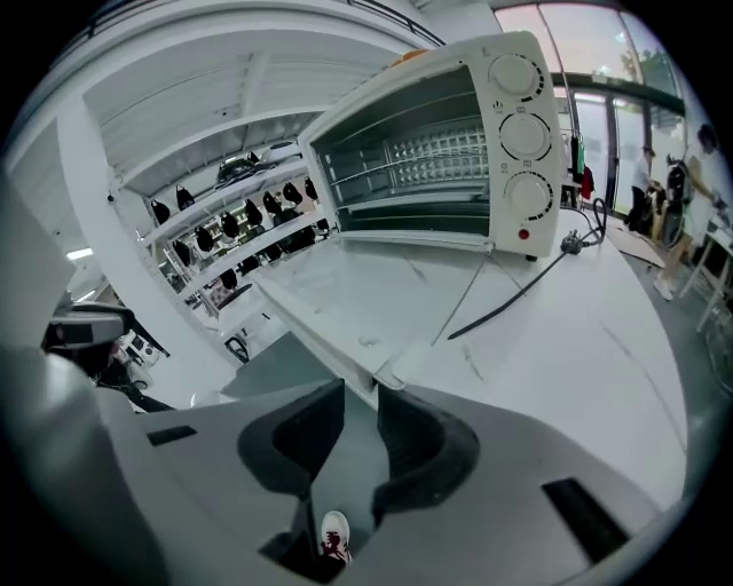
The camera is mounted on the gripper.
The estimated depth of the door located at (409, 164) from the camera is 15.6 inches.
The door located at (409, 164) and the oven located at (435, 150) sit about 3.4 inches from each other.
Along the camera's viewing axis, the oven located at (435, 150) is 12.8 inches out.
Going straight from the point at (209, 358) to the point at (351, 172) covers 56.3 inches.
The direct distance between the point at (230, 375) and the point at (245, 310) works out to 21.4 inches.
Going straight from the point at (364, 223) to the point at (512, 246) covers 11.5 inches.
